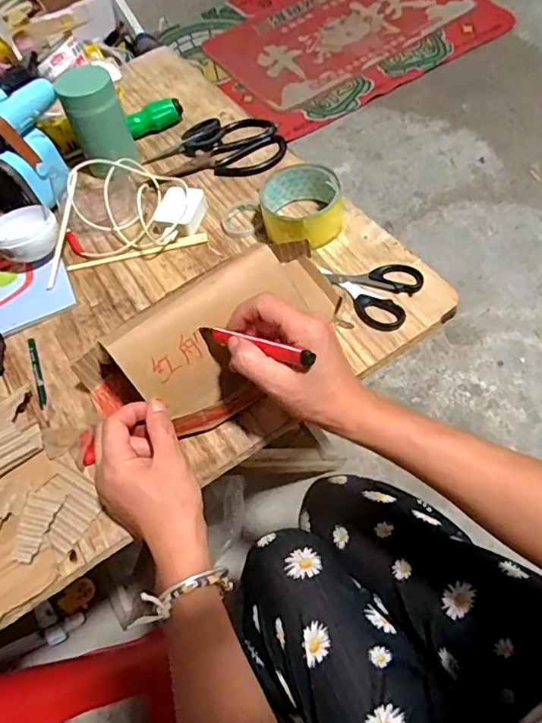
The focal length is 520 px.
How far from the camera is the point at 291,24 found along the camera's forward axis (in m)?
1.97

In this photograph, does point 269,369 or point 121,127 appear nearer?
point 269,369

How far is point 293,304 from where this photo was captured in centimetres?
46.2

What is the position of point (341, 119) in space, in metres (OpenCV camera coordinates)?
(0.220, -0.757, 1.625)

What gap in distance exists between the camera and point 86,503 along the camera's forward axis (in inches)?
17.65

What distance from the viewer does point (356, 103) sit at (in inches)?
64.95

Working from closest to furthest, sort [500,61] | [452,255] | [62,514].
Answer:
[62,514] → [452,255] → [500,61]

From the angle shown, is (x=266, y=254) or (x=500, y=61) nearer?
(x=266, y=254)

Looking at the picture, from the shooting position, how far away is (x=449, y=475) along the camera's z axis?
35.6 cm

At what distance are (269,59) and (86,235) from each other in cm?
152.4

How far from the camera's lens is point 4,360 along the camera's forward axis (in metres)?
0.54

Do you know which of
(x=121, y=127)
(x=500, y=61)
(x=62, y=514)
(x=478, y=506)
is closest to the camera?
(x=478, y=506)

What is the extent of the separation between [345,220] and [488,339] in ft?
2.18

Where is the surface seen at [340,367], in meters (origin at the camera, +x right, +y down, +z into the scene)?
(0.050, 0.004, 0.377)

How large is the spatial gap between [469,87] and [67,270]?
1.56 meters

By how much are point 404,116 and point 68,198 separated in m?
1.27

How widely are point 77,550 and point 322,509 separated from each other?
25.5cm

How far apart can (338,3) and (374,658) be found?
227.4 cm

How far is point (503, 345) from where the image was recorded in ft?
3.62

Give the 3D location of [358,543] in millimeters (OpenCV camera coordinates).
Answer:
(90, 186, 531)

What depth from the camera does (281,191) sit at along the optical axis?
23.09 inches

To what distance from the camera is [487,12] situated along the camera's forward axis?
74.01 inches

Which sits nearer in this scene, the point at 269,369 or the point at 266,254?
the point at 269,369
